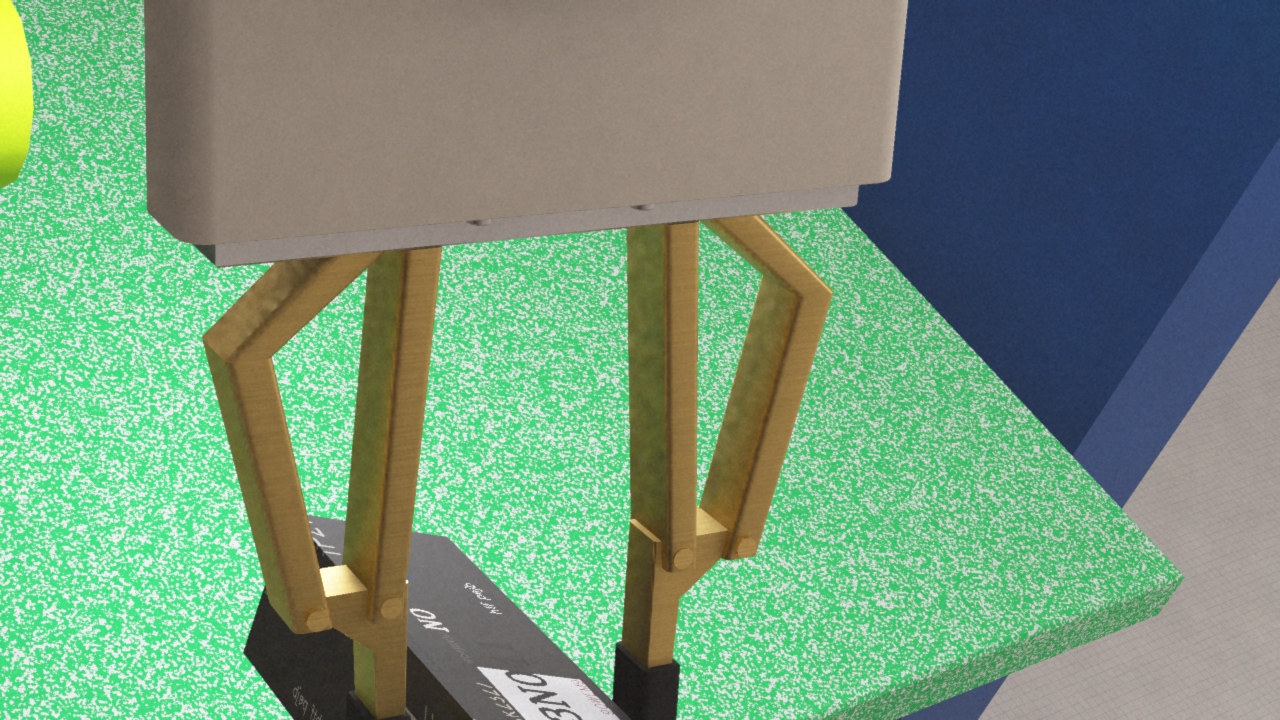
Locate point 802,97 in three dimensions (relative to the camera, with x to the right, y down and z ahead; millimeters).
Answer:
(31, -51, 461)

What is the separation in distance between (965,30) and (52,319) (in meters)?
0.71

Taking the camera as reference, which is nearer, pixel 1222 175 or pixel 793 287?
pixel 793 287

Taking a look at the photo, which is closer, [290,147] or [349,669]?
[290,147]

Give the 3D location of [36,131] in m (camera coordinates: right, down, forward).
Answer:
(-0.261, -0.099, 1.034)

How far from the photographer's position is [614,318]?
1079 mm

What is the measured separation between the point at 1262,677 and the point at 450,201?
184.5 centimetres

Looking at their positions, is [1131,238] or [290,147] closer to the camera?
[290,147]

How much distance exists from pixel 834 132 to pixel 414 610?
0.478 feet

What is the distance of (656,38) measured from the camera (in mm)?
441

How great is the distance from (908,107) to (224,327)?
3.697ft

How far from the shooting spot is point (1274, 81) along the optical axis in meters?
1.32

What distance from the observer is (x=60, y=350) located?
0.94 m

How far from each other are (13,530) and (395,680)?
1.418ft

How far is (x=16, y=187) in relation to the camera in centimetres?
100.3

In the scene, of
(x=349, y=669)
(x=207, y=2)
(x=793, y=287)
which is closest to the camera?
(x=207, y=2)

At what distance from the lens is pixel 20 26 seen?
79.6cm

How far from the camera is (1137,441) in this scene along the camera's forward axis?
1524 millimetres

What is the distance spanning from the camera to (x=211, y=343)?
0.44 meters

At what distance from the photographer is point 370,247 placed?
433 millimetres

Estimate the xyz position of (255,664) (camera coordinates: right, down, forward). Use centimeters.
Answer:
(-9.1, 7.2, 56.4)

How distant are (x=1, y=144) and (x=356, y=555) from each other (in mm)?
381

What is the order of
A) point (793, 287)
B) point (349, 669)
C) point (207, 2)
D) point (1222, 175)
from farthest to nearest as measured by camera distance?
point (1222, 175), point (349, 669), point (793, 287), point (207, 2)
